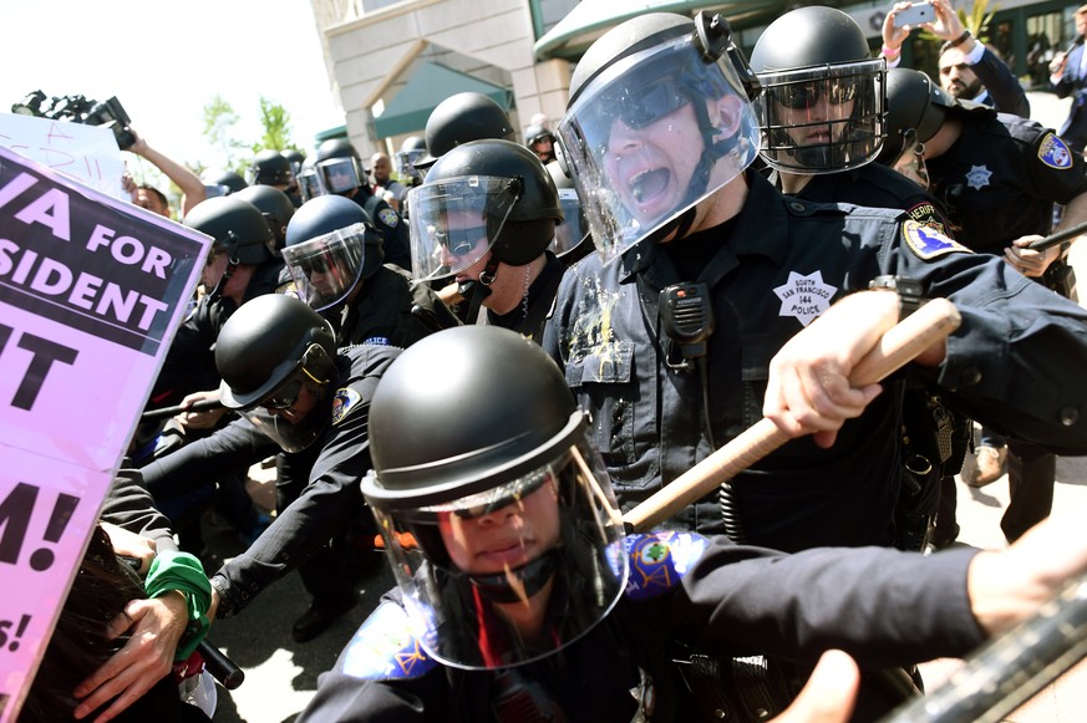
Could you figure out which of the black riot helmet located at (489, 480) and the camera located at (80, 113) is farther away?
The camera.

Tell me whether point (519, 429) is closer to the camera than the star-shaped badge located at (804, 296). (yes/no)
Yes.

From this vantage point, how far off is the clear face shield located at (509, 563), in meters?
0.991 m.

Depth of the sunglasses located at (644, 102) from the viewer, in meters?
1.280 m.

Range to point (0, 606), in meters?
0.895 m.

